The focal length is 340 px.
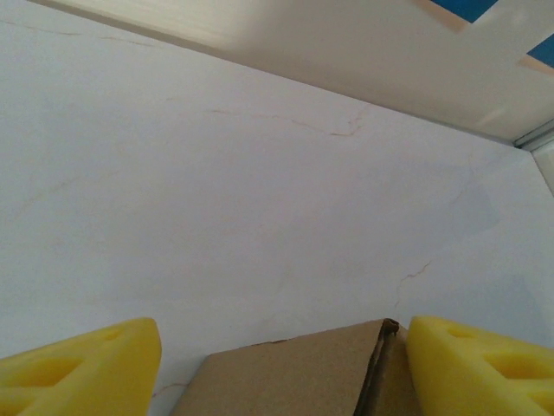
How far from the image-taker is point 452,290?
368 millimetres

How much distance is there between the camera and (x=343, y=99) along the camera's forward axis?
0.417m

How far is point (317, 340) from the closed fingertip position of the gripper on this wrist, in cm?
3.9

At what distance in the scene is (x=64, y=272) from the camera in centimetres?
20.1

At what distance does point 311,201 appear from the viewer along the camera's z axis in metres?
0.321

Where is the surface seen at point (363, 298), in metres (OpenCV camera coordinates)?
(0.077, 0.081, 0.303)

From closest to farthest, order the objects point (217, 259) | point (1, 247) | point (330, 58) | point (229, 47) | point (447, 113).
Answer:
point (1, 247)
point (217, 259)
point (229, 47)
point (330, 58)
point (447, 113)

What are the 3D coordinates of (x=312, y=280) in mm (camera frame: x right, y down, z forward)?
(29, 61, 284)

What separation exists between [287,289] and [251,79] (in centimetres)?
21.6

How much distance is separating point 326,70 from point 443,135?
22.3 centimetres

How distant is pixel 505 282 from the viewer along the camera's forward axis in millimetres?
424

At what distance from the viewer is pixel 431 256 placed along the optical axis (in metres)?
0.374

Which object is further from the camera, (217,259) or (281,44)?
(281,44)

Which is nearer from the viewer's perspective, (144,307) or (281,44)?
(144,307)

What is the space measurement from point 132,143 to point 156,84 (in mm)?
66

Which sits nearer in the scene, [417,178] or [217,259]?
[217,259]

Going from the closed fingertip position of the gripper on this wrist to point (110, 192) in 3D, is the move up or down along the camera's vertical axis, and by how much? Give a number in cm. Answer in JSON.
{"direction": "up", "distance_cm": 4.5}

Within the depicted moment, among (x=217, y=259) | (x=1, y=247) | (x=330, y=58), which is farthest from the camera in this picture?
(x=330, y=58)

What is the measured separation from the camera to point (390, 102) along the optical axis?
1.595ft

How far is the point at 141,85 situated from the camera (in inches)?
11.13

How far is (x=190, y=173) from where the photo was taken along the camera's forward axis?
270 mm

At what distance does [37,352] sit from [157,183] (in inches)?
7.56

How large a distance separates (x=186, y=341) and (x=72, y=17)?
27.2cm

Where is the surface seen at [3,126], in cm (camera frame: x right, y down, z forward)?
(-17.7, -5.2, 21.8)

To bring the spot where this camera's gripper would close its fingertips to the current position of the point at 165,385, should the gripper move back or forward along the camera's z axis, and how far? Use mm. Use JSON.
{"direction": "forward", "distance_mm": 108}

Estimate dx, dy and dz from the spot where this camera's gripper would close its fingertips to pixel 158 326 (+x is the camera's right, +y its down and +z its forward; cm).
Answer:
(-7.6, 4.0, 12.0)

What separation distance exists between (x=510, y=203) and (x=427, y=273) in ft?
0.891
